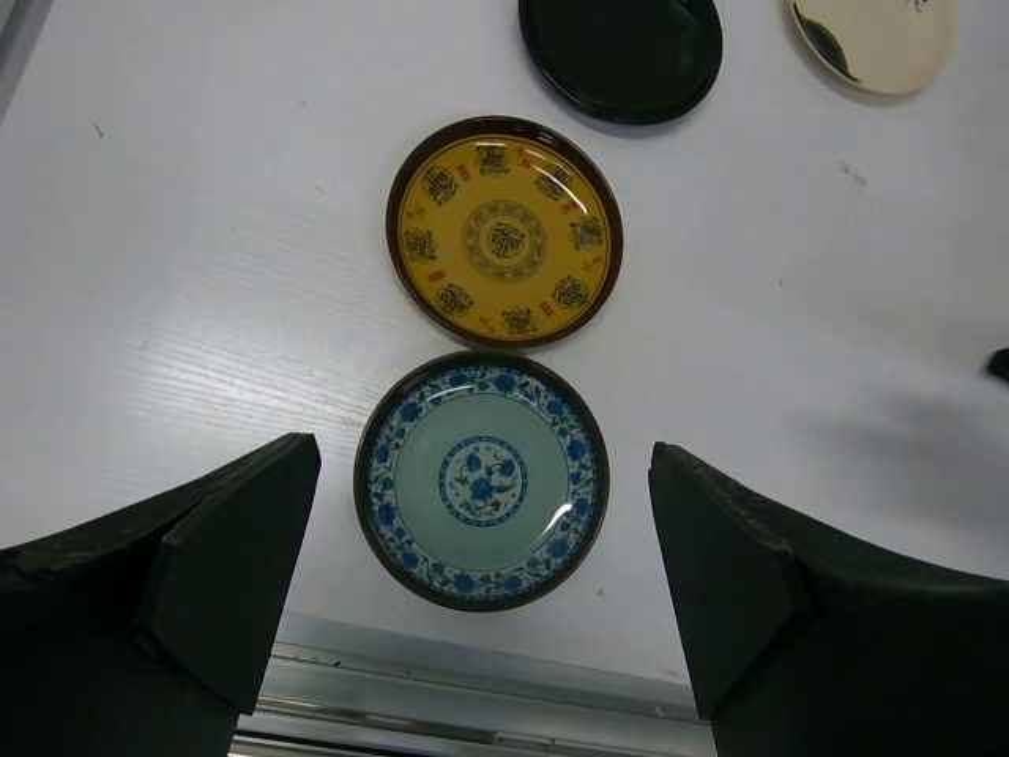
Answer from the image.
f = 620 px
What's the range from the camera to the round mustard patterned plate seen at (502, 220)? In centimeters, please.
39.7 cm.

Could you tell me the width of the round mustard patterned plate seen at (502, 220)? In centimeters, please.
15.1 cm.

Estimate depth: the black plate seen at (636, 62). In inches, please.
17.0 in.

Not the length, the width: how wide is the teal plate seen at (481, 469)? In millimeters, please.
150 mm.

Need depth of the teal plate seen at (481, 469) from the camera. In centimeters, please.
37.2 cm.

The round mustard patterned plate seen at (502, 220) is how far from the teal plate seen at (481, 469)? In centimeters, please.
15.8 cm.

